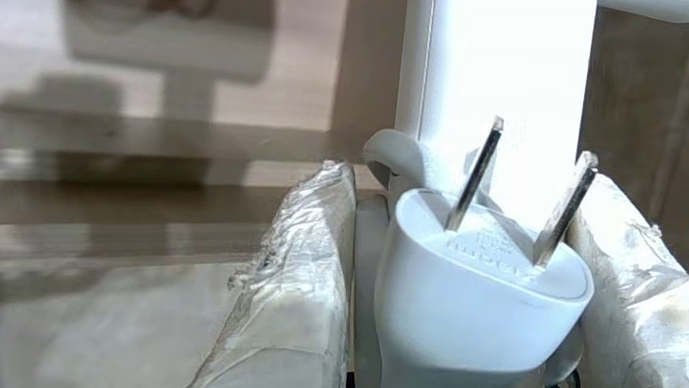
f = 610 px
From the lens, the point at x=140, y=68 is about 0.448m away.
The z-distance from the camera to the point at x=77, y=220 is 0.325m.
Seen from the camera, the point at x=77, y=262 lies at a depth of 0.292m.
